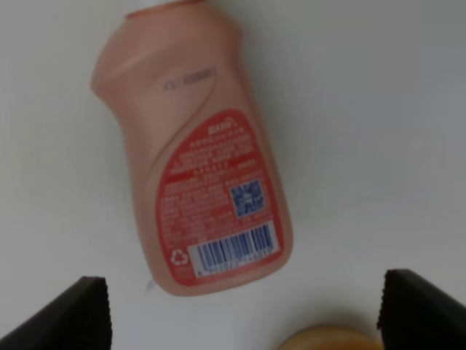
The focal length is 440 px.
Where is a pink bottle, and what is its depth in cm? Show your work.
Pixel: (197, 167)
Edge pixels: (128, 158), (262, 123)
Size in the image = √((262 − 128)² + (158 − 123)²) = 138 px
True size ≈ 4.5 cm
Distance from the camera = focal length × true size ÷ size in the image = 440 × 4.5 ÷ 138 = 14.3 cm
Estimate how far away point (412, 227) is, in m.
0.203
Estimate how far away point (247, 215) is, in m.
0.145
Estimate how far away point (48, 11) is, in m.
0.160
